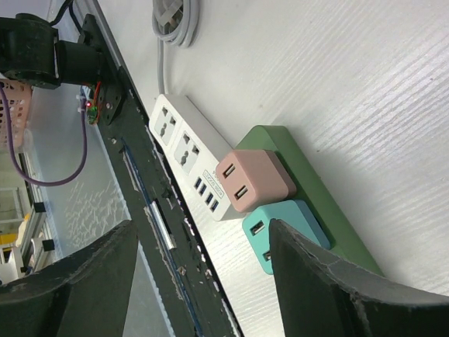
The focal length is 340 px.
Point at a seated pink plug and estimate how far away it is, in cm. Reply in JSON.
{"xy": [254, 180], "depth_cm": 21.8}
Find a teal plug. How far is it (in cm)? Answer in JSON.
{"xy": [292, 214], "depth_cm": 21.8}
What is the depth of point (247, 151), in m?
0.23
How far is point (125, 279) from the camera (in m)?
0.12
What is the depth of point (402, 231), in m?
0.22
